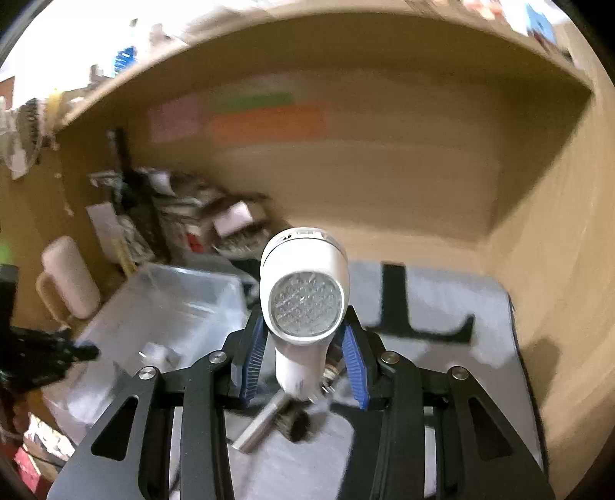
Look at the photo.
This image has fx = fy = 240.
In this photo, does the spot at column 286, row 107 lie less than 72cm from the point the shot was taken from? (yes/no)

Yes

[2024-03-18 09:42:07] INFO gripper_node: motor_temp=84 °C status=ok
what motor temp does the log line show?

the log line shows a motor temp of 84 °C.

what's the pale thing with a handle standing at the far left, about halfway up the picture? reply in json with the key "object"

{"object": "mug"}

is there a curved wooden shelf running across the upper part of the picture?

yes, a curved wooden shelf runs across the upper part.

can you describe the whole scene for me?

it's a cluttered wooden desk nook with a grey mat, seen from above a black gripper. there's a translucent plastic bin on the left, assorted odds and ends piled towards the back, and more stuff up on the shelf. the background is a bit blurry.

